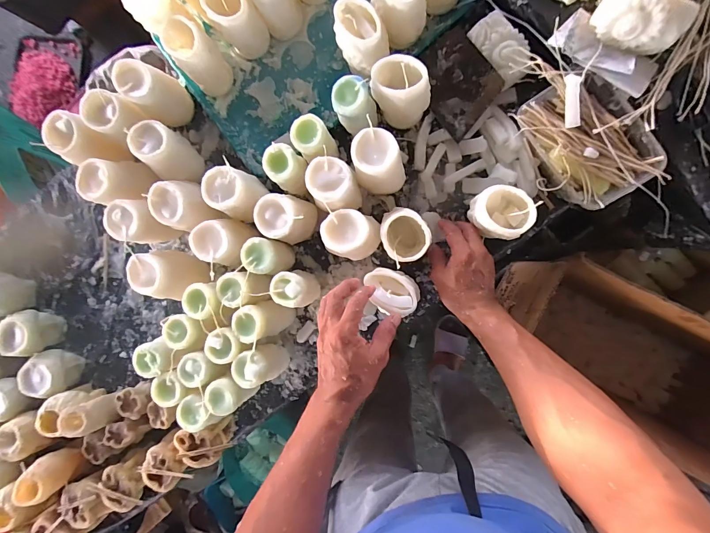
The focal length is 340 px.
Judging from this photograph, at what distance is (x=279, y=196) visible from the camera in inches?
18.85

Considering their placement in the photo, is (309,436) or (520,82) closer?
(309,436)

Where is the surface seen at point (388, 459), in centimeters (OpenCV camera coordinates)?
(6.1, 34.9, 62.4)

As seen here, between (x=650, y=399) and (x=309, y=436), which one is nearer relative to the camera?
(x=309, y=436)

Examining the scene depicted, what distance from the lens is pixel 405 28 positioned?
49.0cm

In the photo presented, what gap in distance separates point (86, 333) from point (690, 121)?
99.7 centimetres

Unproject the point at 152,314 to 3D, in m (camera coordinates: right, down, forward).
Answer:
(-0.368, 0.088, 0.626)

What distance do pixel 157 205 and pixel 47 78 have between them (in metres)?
1.54

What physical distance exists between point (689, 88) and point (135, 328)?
0.91m

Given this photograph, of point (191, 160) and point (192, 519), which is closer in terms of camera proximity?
point (191, 160)

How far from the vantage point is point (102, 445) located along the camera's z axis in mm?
564

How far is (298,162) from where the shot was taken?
0.49m

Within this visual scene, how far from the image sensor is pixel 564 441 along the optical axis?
340 mm

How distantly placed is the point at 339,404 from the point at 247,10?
0.55m

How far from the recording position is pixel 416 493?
474 mm

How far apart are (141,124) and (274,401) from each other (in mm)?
475

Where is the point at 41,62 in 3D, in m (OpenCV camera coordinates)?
(-1.338, -0.867, 1.471)

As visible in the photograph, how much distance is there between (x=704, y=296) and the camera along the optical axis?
101.0 cm

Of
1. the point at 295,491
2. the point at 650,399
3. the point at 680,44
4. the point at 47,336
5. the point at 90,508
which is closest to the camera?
the point at 295,491

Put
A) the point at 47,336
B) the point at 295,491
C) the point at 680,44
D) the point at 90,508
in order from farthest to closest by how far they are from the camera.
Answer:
the point at 47,336
the point at 90,508
the point at 680,44
the point at 295,491

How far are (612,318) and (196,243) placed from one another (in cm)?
88.7

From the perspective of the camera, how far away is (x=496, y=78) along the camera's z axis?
483 millimetres

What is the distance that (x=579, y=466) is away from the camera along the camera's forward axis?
12.81 inches
